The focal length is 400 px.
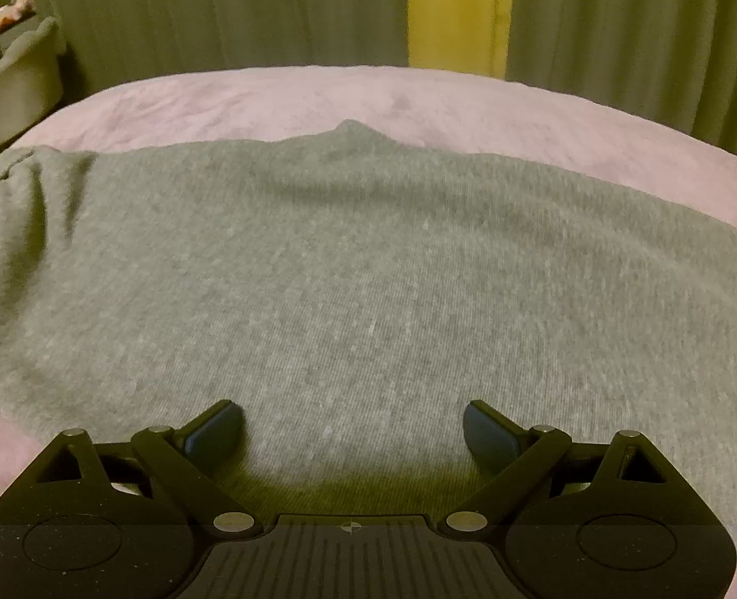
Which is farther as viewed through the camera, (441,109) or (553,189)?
(441,109)

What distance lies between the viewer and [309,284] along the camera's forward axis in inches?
7.21

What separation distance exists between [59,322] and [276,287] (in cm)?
12.8

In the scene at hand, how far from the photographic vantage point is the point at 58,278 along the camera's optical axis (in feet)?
0.636

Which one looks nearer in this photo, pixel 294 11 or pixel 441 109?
pixel 441 109

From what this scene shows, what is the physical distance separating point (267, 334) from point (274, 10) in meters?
1.187

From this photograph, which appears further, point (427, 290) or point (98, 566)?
point (427, 290)

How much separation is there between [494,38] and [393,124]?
0.874 meters

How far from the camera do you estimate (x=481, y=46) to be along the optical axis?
36.66 inches

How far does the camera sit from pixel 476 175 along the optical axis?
0.217m

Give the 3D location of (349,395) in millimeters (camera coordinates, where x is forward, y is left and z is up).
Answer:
(148, 7, -36)

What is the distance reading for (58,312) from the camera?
17.5 cm

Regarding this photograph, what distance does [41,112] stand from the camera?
2.974ft

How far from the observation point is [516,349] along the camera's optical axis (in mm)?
159

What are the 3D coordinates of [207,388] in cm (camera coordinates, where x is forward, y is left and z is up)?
(15.0, 6.5, -3.6)

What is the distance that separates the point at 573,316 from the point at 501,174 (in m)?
0.095

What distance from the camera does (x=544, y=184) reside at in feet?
0.701

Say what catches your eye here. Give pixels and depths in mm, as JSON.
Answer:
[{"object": "pink bed", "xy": [296, 95], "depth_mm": 412}]
